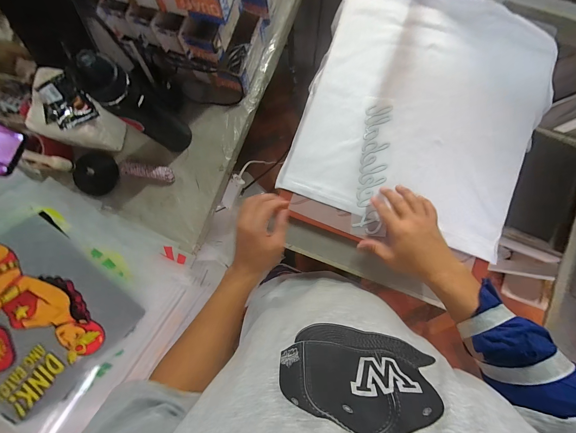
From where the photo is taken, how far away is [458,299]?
32.5 centimetres

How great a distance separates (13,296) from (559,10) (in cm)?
132.4

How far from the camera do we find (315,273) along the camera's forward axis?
0.603m

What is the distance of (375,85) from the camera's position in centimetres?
47.5

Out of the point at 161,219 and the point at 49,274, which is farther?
the point at 161,219

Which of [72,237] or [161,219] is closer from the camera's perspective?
[72,237]

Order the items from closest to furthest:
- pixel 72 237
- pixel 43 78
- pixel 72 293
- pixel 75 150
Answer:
pixel 72 293
pixel 72 237
pixel 43 78
pixel 75 150

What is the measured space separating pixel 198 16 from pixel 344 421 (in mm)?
648

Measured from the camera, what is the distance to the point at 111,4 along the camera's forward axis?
49.8 centimetres

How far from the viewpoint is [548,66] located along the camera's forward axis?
0.467 meters

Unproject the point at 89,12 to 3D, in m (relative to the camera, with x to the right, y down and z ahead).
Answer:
(-0.394, -0.403, 0.489)

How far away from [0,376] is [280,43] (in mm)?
878

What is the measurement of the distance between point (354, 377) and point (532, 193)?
2.039 ft

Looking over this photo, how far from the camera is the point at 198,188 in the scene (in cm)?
62.0

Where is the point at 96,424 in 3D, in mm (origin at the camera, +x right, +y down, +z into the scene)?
(-207, 225, 267)

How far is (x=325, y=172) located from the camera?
0.470 m

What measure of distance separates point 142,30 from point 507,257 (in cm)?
133.7

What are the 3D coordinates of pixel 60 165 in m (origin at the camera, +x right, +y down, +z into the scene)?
(-0.486, -0.108, 0.527)

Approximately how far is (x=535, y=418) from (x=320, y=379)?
23.6 cm

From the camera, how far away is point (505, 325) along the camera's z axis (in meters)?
0.294

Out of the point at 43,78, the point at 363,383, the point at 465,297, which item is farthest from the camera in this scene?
the point at 43,78

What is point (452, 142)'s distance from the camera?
18.33 inches

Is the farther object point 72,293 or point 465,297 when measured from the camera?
point 72,293
